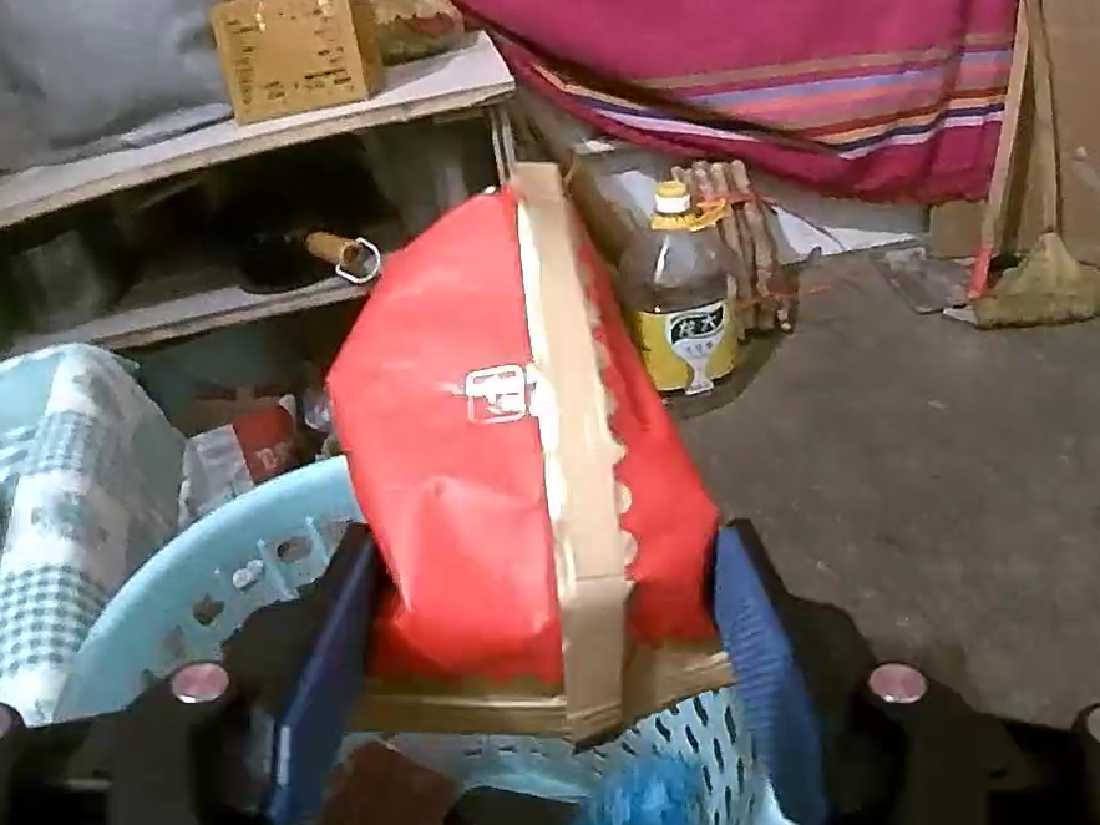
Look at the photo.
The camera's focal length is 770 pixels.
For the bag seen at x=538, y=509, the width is 5 cm.
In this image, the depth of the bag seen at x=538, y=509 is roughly 11 cm.
